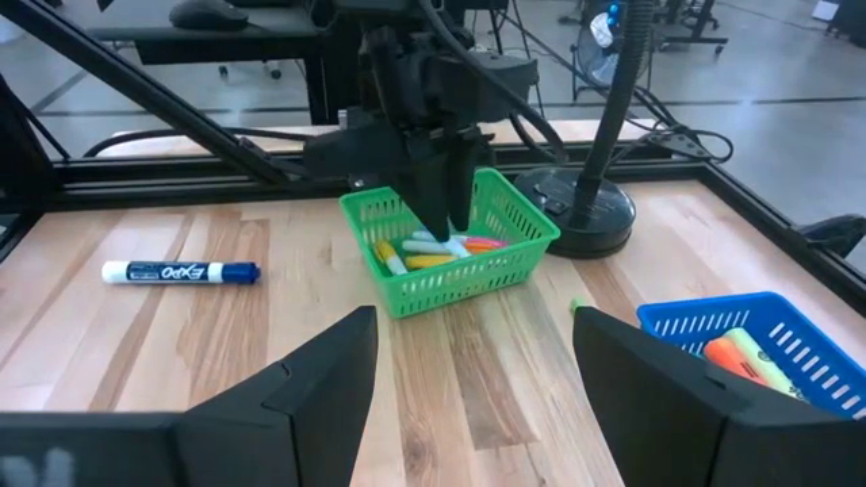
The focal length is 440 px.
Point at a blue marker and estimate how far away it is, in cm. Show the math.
Position in the image: (122, 272)
Edge pixels: (102, 272), (260, 272)
Span in the image = 260 - 102 = 158 px
Real span: about 12.4 cm
Depth = focal length * real span / span in the image = 440 * 12.4 / 158 = 34.5 cm
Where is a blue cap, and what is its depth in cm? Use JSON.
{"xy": [241, 272], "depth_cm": 35.2}
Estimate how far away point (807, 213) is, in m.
2.05
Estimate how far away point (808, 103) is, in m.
3.10
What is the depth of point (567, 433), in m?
0.28
